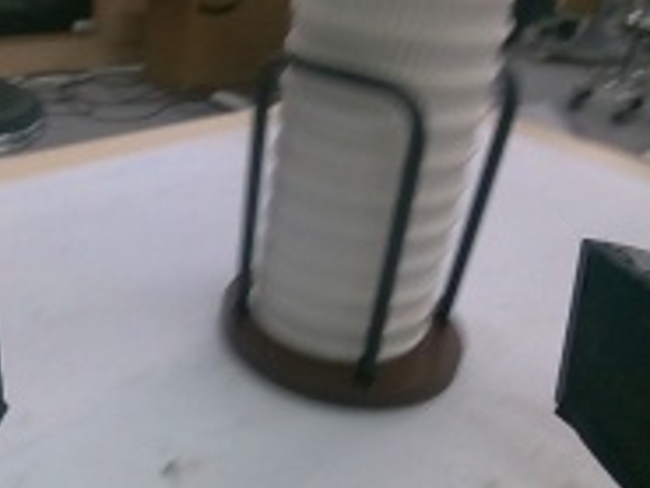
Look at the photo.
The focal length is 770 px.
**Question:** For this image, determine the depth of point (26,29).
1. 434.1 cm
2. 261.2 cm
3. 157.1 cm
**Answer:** 2. 261.2 cm

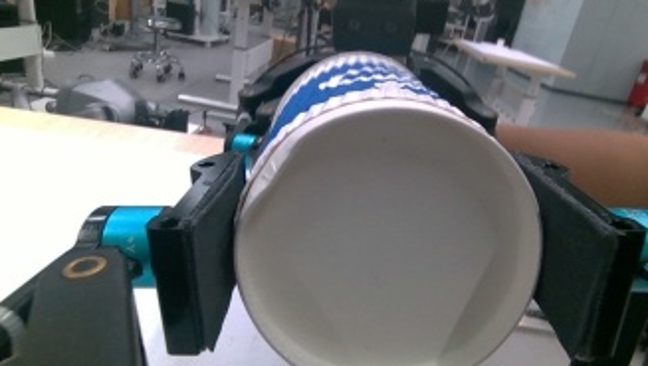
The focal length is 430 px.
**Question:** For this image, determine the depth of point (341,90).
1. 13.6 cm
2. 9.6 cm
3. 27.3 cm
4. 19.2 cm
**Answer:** 2. 9.6 cm

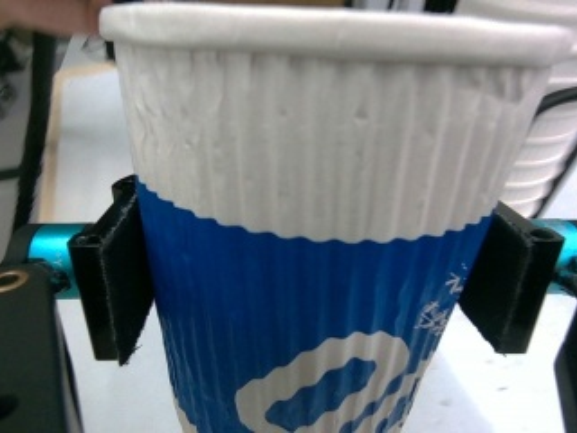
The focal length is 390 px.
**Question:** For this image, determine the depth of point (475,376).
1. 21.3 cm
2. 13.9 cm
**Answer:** 1. 21.3 cm

